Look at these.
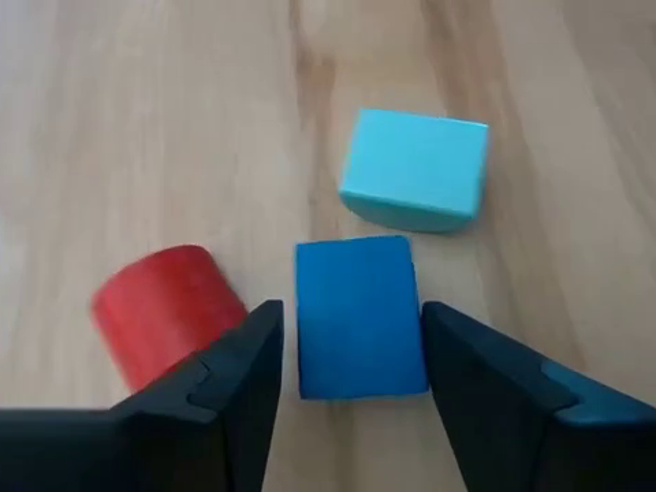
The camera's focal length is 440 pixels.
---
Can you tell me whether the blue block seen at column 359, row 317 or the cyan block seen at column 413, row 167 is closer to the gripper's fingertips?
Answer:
The blue block.
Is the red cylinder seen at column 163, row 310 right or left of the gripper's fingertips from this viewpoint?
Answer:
Left.
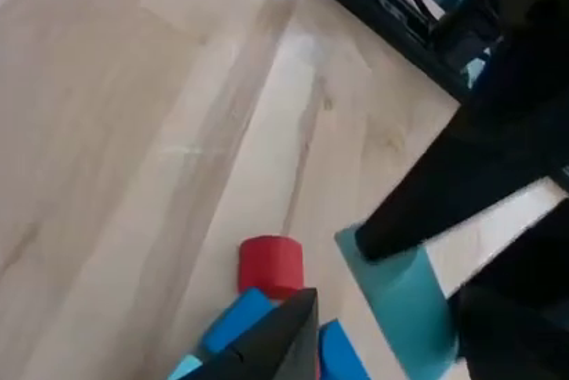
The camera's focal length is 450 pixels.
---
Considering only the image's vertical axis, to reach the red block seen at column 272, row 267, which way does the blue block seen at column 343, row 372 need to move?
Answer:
Up.
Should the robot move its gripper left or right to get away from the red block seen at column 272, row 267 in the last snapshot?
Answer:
Right.
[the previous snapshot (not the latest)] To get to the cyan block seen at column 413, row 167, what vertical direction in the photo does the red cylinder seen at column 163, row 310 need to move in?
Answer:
Up.
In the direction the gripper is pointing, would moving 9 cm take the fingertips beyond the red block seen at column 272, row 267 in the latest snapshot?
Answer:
No.
